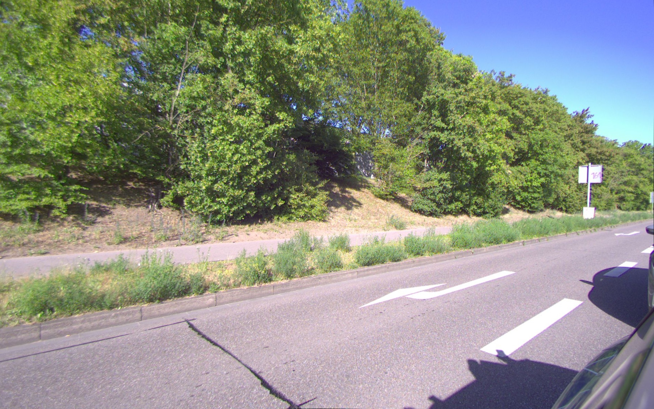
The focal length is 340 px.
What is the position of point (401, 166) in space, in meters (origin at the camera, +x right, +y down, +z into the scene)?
(4.19, -1.74, 17.91)

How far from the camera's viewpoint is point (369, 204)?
16.8 m

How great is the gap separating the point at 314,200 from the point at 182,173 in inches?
190

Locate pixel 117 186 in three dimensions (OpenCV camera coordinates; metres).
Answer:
(-6.60, -0.44, 10.88)

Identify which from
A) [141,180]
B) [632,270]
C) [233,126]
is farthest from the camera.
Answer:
[141,180]

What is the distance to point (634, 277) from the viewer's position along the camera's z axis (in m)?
6.98

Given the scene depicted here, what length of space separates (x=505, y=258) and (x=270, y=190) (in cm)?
784

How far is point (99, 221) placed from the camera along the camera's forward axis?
352 inches

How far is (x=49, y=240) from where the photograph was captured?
7.50 metres

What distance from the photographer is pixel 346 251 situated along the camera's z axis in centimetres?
853

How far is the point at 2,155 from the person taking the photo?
791 centimetres

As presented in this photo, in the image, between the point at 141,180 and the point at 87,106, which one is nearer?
the point at 87,106

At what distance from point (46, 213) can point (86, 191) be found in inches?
58.5

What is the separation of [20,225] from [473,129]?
690 inches

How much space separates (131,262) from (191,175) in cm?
373

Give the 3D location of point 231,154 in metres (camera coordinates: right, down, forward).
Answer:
(-2.93, -1.43, 10.80)

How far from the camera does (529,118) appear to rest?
87.6 feet

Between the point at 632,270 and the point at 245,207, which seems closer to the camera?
the point at 632,270

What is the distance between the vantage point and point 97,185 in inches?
411

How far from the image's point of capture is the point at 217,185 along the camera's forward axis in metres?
9.78

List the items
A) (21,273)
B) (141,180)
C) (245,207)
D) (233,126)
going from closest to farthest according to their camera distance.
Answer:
(21,273) < (233,126) < (245,207) < (141,180)

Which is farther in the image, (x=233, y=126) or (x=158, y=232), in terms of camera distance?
(x=233, y=126)

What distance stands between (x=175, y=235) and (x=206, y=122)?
3.62 metres
